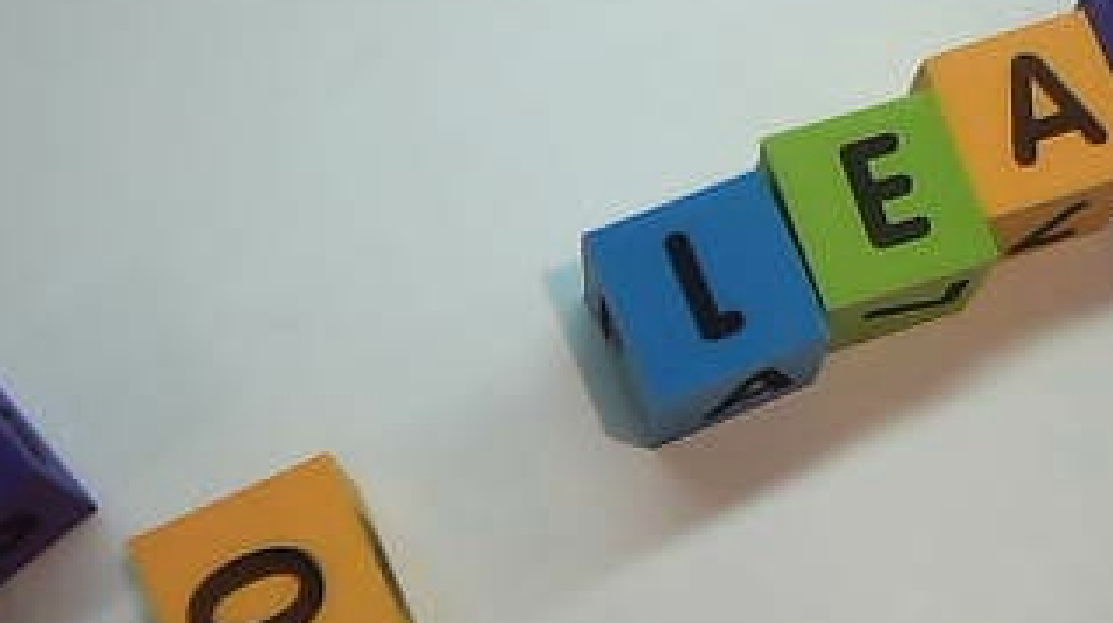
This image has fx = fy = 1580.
**If the photo were read like a map with north at the top, which of the blue block near <698, 288> or the yellow-orange cube near <271, 586> would be further south?**
the yellow-orange cube

**If the green block near <876, 194> drifted to the left in the image and the yellow-orange cube near <271, 586> didn't move, would the two get closer horizontally?**
yes

**If detections are sorted by top-left-origin y in descending order, which comes first, the green block near <876, 194> or the blue block near <698, 288>?**
the blue block

**For someone standing behind the camera and looking the same way, is the yellow-orange cube near <271, 586> to their left or right?**
left

